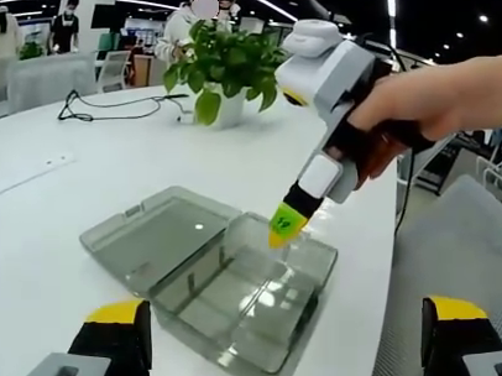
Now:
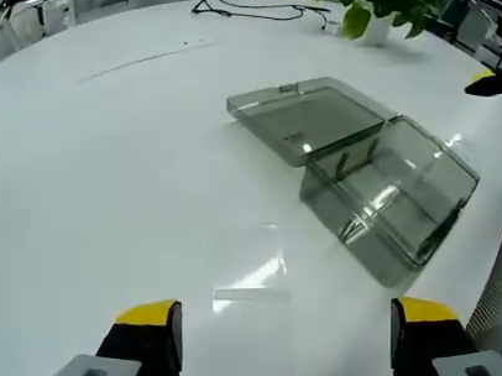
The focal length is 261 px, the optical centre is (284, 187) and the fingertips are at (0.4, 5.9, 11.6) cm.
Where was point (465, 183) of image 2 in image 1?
[325, 258]
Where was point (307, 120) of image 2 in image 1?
[153, 244]
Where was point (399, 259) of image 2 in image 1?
[254, 372]
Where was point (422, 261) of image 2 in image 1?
[279, 365]
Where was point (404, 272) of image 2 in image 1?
out of view
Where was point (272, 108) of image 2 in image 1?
[120, 236]
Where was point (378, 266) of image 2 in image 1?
[246, 375]
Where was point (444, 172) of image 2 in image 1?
[301, 256]
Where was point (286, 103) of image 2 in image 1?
[133, 227]
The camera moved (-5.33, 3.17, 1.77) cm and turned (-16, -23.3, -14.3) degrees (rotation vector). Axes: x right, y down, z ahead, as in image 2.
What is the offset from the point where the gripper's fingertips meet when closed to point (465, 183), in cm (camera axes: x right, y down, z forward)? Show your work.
In image 1: (325, 258)
Lens distortion: too large to triangulate
Depth by eye ≈ 22.5 cm
Right of the camera ≈ 19.0 cm
Down from the camera ≈ -0.4 cm
Offset = (right, down, depth) − fingertips = (19.0, -0.4, 22.5) − (0.4, 5.9, 11.6) = (18.6, -6.3, 10.9) cm
Would closing now pinch that exact spot? no
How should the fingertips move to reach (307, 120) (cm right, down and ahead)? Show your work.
In image 1: (153, 244)
Lens distortion: too large to triangulate
Depth by eye ≈ 26.0 cm
Right of the camera ≈ 2.4 cm
Down from the camera ≈ -6.9 cm
Offset = (right, down, depth) − fingertips = (2.4, -6.9, 26.0) − (0.4, 5.9, 11.6) = (2.0, -12.8, 14.4) cm
Would closing now pinch that exact spot? no
